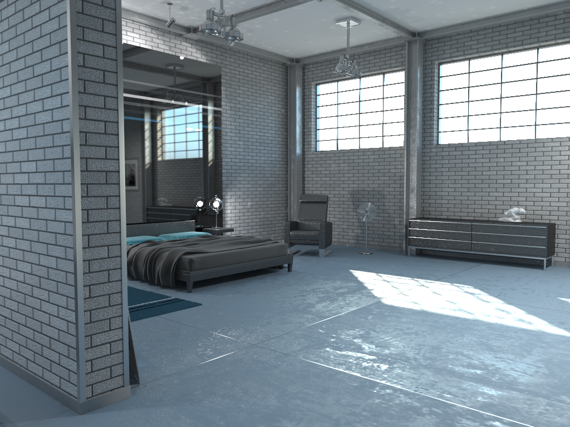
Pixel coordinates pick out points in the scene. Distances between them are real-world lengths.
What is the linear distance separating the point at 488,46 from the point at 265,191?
4985mm

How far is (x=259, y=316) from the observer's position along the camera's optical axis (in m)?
4.86

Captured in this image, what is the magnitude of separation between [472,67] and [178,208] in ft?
18.7

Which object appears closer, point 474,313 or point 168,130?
point 474,313

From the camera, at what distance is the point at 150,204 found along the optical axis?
8.14 meters

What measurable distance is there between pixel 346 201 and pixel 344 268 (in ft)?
9.64

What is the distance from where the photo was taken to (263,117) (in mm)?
10328

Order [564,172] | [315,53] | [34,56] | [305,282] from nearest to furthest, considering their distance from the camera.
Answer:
[34,56] → [305,282] → [564,172] → [315,53]

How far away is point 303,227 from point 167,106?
3.28m

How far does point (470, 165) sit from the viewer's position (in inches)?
337

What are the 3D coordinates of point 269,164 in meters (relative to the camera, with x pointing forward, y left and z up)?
(10.51, 0.34, 1.05)

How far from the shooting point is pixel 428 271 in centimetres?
736

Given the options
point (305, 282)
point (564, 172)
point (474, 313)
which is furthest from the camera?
point (564, 172)

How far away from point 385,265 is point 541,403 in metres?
4.96

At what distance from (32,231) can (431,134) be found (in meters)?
7.42

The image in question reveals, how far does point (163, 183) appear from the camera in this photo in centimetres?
833

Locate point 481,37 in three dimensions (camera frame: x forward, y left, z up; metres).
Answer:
(8.33, -3.32, 2.97)

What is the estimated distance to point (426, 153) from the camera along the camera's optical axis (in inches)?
357

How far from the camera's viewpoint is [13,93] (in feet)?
10.5

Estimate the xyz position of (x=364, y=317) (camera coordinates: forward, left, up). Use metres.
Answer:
(4.81, -0.77, -1.01)

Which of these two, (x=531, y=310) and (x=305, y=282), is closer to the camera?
(x=531, y=310)

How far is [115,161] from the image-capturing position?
9.49 ft

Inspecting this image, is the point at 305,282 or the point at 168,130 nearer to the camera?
the point at 305,282
